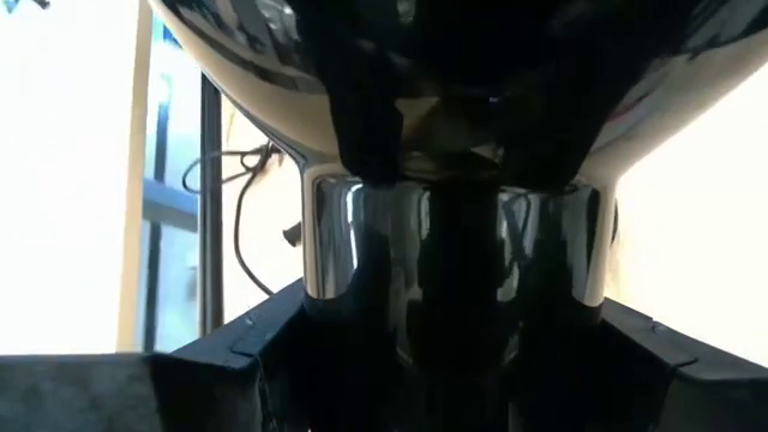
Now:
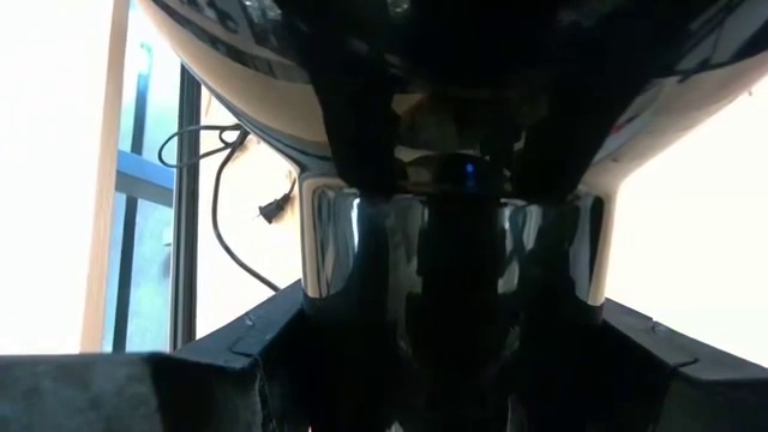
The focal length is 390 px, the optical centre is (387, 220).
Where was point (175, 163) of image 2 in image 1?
[199, 189]
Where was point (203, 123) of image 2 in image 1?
[224, 148]
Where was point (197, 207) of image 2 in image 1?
[220, 231]
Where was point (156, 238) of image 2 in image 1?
[180, 262]
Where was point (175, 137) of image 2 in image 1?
[198, 164]
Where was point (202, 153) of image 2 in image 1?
[224, 178]
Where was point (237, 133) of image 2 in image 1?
[257, 158]
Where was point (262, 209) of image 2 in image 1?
[285, 233]
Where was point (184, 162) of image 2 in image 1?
[207, 188]
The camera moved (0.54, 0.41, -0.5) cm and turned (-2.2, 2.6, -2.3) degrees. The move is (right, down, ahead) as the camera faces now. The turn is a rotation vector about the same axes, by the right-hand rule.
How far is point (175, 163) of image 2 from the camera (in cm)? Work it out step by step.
In image 1: (199, 189)
Lens distortion: small
With the camera's turn undone = (199, 189) rotated by (2.2, -2.6, 2.3) degrees = (178, 165)
Disparity in x = 178 - 175 = 3 px, too small to triangulate
Depth by eye: about 52.5 cm
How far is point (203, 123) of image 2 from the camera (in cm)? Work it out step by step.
In image 1: (224, 148)
Lens distortion: small
With the camera's turn undone = (224, 148) rotated by (2.2, -2.6, 2.3) degrees = (205, 124)
Disparity in x = 205 - 203 = 2 px, too small to triangulate
Depth by eye: about 54.3 cm
